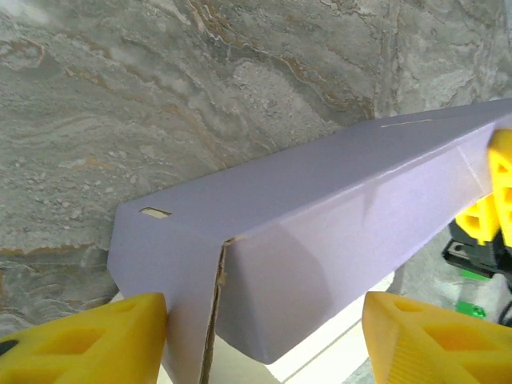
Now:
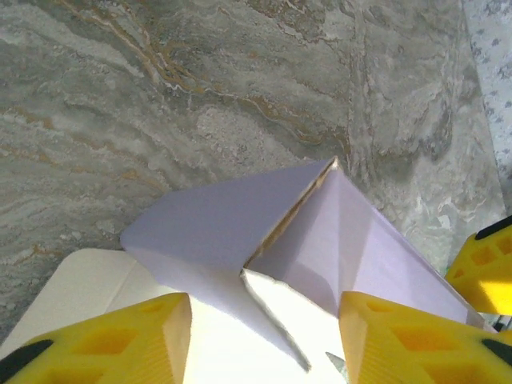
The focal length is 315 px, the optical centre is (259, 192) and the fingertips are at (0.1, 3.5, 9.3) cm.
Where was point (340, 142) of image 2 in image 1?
[365, 112]
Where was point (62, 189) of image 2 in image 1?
[114, 112]
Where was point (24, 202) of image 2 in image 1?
[83, 117]
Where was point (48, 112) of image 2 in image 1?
[108, 43]
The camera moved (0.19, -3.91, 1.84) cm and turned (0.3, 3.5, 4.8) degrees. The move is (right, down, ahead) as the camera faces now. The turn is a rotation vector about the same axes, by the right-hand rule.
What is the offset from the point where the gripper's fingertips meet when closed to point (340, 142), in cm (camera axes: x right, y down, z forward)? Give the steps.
Match in image 1: (365, 112)
Lens distortion: small
Without the rotation = (365, 112) rotated by (-0.3, -3.5, -4.8) degrees = (337, 108)
Disparity in y = 108 - 142 = -34 px
Pixels from centre = 108 - 192 = -84 px
Depth = (focal length * move down - pixels from centre * move ahead) / disparity = (315 * (-3.91) - (-84) * 1.84) / (-34) = (-1231.65 - (-154.56)) / (-34) = -1077.09 / (-34) = 31.7 cm
Right of the camera = (x - centre x) * depth / focal length = (340 - 259) * 31.7 / 315 = 8.2 cm
Down from the camera = (y - centre y) * depth / focal length = (142 - 192) * 31.7 / 315 = -5.0 cm
Offset = (right, down, depth) - fingertips = (8.2, -5.0, 31.7) - (0.1, 3.5, 9.3) = (8.1, -8.5, 22.4) cm
Between the fingers? no
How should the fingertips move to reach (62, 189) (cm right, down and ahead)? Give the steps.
Match in image 1: (114, 112)
Lens distortion: small
Without the rotation = (114, 112) rotated by (-0.3, -3.5, -4.8) degrees = (84, 125)
Disparity in y = 125 - 189 = -64 px
Pixels from centre = 125 - 192 = -67 px
Depth = (focal length * move down - pixels from centre * move ahead) / disparity = (315 * (-3.91) - (-67) * 1.84) / (-64) = (-1231.65 - (-123.28)) / (-64) = -1108.37 / (-64) = 17.3 cm
Right of the camera ≈ -11.0 cm
Down from the camera ≈ -0.2 cm
Offset = (right, down, depth) - fingertips = (-11.0, -0.2, 17.3) - (0.1, 3.5, 9.3) = (-11.1, -3.7, 8.0) cm
Between the fingers? no
